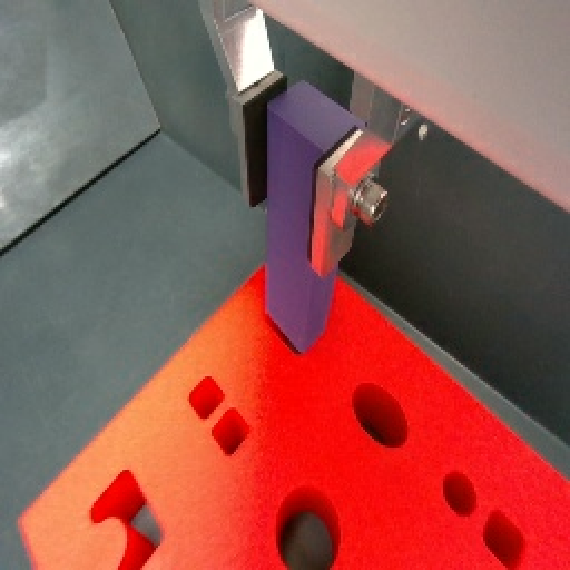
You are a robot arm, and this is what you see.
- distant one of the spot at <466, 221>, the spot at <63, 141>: The spot at <63, 141>.
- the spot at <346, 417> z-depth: 21.8 cm.
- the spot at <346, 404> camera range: 22.2 cm.
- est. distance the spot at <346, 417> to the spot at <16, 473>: 24.6 cm.
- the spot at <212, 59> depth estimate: 35.2 cm.
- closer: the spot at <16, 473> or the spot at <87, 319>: The spot at <16, 473>.
